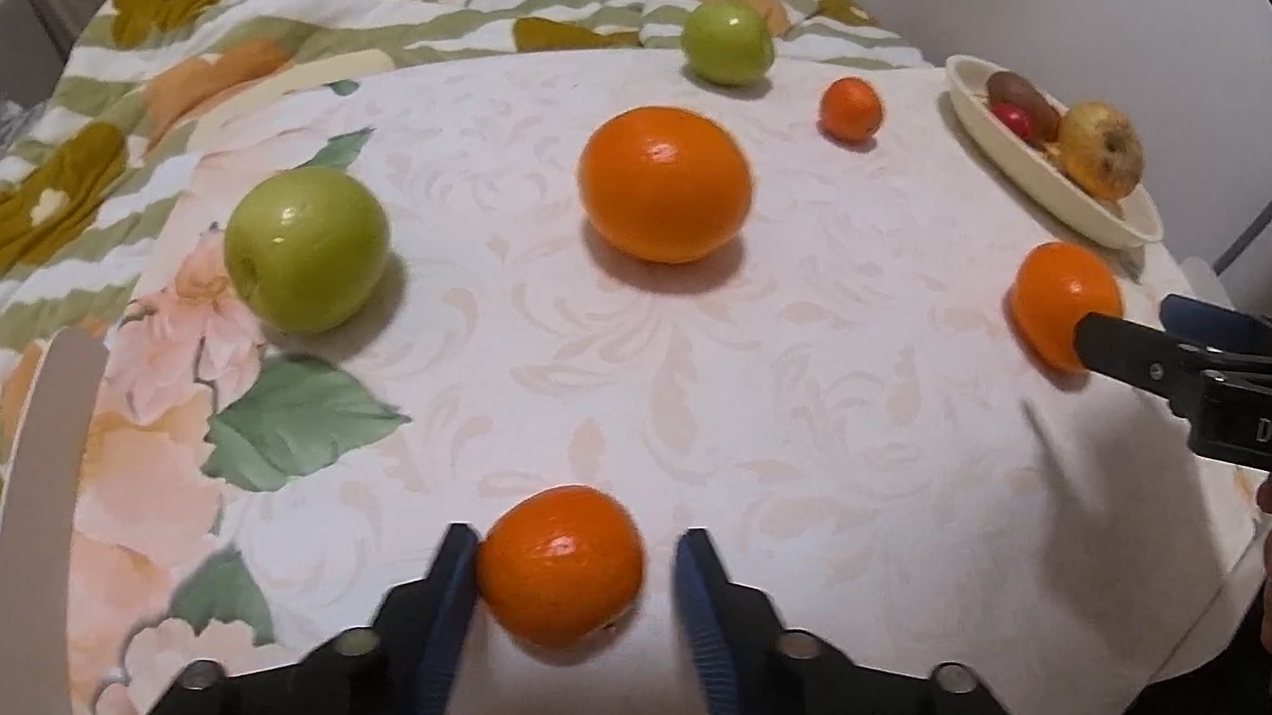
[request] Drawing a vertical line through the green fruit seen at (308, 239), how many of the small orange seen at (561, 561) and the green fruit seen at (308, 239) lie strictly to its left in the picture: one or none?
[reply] None.
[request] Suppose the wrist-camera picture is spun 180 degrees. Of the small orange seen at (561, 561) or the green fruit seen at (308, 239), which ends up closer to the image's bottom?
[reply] The green fruit.
